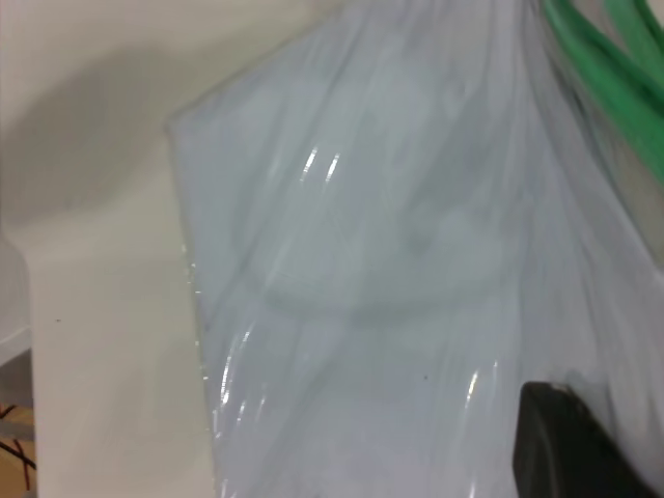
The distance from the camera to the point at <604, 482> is 3.6 inches.
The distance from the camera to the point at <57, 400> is 12.5 inches.
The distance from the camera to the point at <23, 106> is 17.5 inches.
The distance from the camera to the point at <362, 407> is 8.5 inches.
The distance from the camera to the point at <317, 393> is 9.1 inches.
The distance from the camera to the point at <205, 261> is 12.1 inches.
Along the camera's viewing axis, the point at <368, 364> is 8.7 inches out.
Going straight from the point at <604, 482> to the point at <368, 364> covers 5.1 inches.
